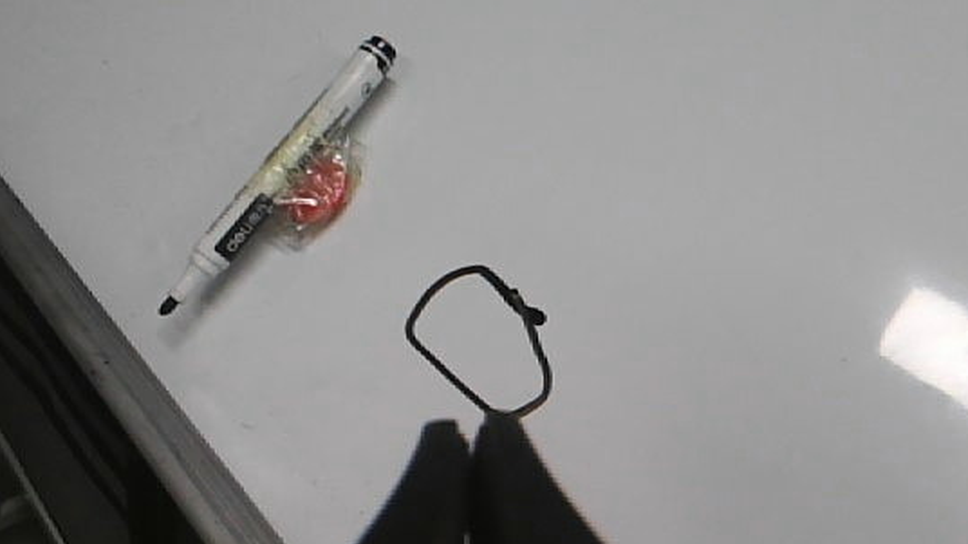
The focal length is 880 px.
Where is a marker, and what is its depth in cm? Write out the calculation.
Pixel: (333, 111)
Opposite edges: (162, 313), (389, 44)
Apparent span = sqrt((389 - 162)^2 + (313 - 44)^2) = 352 px
True span ≈ 13.9 cm
Distance = focal length * true span / apparent span = 880 * 13.9 / 352 = 34.8 cm
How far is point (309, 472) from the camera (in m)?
0.315
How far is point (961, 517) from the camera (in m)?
0.254
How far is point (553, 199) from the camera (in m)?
0.332
